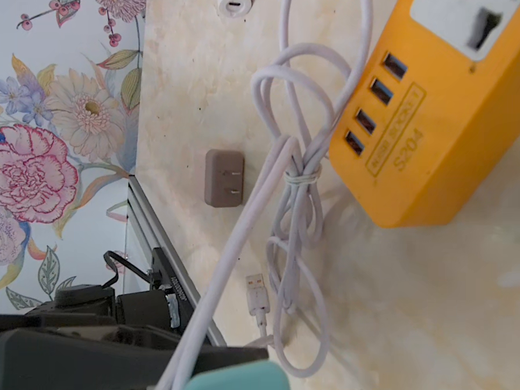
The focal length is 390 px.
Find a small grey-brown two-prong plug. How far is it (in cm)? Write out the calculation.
Location: (224, 176)
Edge pixels: (224, 150), (224, 207)
Size in pixels = 207 - 150 = 57 px
Real size ≈ 4.2 cm
Distance from the camera = focal length · real size / size in pixels = 390 · 4.2 / 57 = 28.7 cm
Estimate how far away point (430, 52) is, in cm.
12.1
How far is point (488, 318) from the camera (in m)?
0.141
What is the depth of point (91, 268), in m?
0.728
